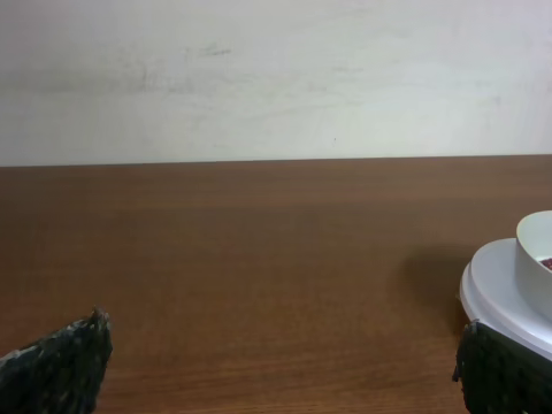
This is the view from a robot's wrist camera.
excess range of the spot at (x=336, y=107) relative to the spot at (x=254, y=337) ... 284 millimetres
